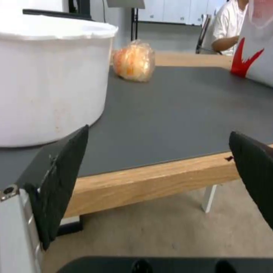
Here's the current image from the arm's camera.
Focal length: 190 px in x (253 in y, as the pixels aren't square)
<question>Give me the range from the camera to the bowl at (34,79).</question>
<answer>around 0.192 metres</answer>
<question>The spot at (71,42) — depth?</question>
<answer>around 0.193 metres</answer>
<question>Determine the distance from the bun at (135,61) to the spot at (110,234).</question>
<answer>around 0.870 metres</answer>
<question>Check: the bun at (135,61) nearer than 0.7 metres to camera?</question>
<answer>yes</answer>
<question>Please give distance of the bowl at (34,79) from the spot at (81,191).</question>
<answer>around 0.099 metres</answer>
